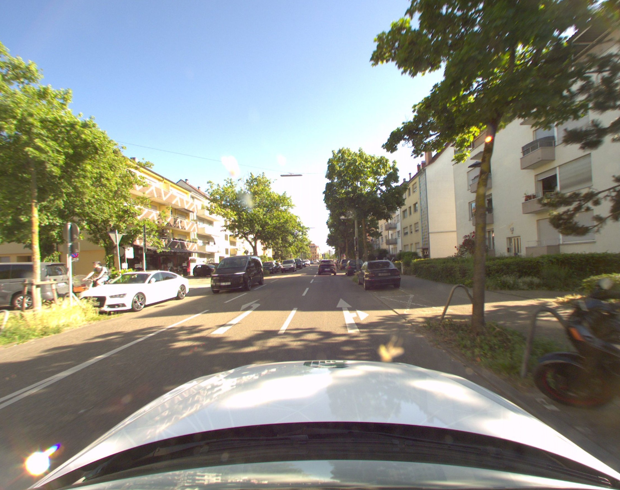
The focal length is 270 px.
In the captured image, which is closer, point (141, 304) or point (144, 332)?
point (144, 332)

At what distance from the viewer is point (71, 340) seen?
20.0 feet

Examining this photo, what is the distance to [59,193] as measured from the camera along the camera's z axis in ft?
30.4

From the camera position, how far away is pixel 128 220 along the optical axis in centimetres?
2274

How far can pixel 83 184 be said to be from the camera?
8.12 metres

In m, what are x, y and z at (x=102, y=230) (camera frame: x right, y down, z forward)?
(-17.04, -1.14, 23.13)

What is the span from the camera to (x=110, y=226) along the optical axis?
23.0 metres

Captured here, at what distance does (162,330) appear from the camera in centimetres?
630

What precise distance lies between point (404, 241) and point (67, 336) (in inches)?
1663

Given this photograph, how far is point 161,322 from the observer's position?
24.1 feet

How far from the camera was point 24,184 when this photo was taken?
26.2 feet

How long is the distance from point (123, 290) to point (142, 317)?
1.81 meters

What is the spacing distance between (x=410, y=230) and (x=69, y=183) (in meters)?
38.7

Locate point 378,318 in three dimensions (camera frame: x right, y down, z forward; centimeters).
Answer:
(175, 184, 668)

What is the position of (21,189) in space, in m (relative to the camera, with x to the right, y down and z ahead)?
(-8.09, -1.52, 8.05)

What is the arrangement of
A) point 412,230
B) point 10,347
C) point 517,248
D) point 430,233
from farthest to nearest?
point 412,230
point 430,233
point 517,248
point 10,347

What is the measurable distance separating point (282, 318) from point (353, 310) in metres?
2.17

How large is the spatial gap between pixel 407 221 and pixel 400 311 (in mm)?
36374

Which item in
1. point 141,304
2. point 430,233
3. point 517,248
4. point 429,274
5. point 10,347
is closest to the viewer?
point 10,347

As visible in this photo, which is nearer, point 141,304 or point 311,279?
point 141,304

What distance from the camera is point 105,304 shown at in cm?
908

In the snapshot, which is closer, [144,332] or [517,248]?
[144,332]

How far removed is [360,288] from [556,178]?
14.1 m
